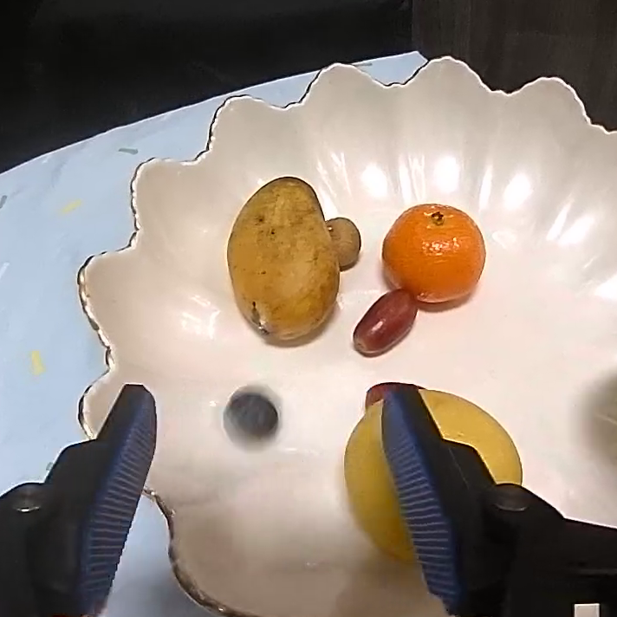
When the wrist drifts left in the image from above the tangerine at x=434, y=250, is it going away from or toward the blurred blueberry? Answer in JSON.
Answer: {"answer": "toward"}
If you stuck a marker halfway between the tangerine at x=434, y=250 and the blurred blueberry, which side of the marker would the tangerine at x=434, y=250 be on, right or left? Answer in JSON.
Answer: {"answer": "right"}
Scanning the photo bottom row first and moving up, which gets encountered later, the blurred blueberry or the tangerine at x=434, y=250? Answer in JSON.
Answer: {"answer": "the tangerine"}
Suppose a gap were cut just big enough for the blurred blueberry to drop through. Could the mango be dropped through it? Answer in JSON.
Answer: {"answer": "no"}
Suppose someone pokes the white scalloped bowl at x=604, y=227 so it slides right in the picture; does it go toward the centre or away from the centre of the frame? Answer in JSON.
Answer: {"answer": "away from the centre"}
